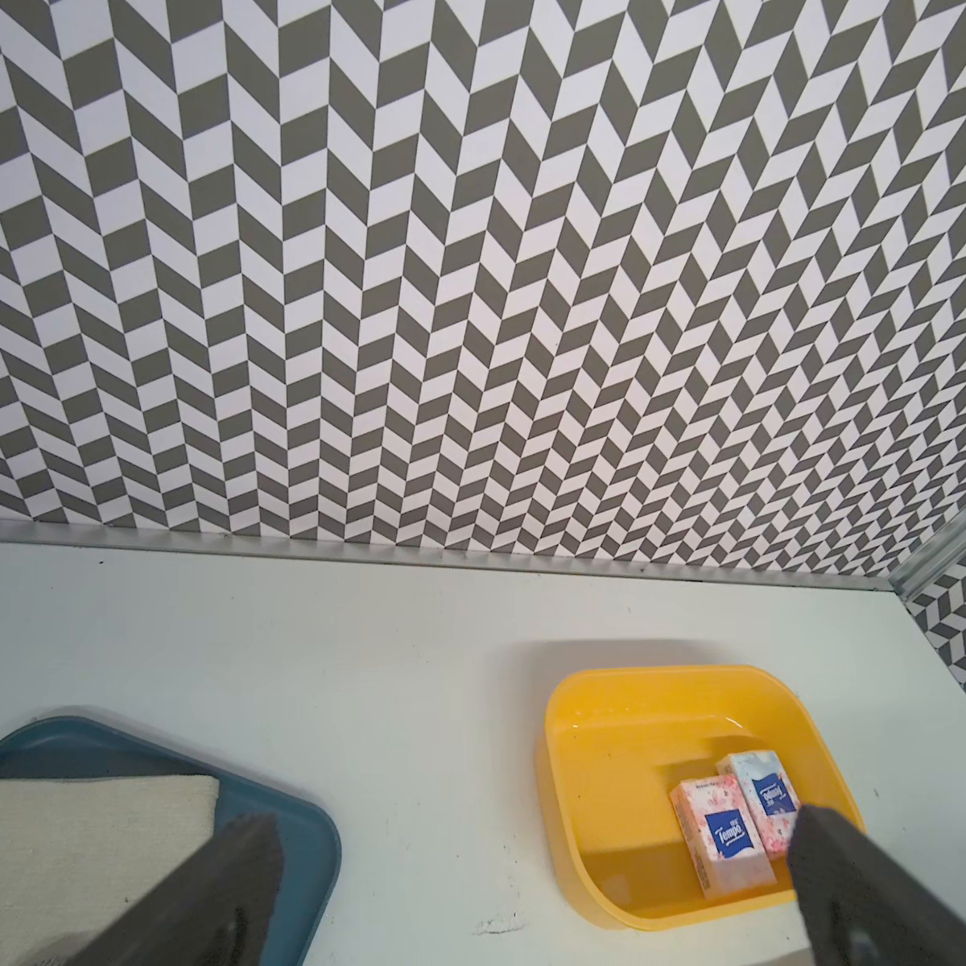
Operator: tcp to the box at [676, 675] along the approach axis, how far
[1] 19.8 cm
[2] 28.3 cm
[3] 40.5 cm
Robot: [2] 28.3 cm
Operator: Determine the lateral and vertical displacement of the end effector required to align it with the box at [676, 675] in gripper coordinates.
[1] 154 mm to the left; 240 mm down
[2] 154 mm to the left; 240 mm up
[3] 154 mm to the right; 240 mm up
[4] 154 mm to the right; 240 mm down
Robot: [4] 154 mm to the right; 240 mm down
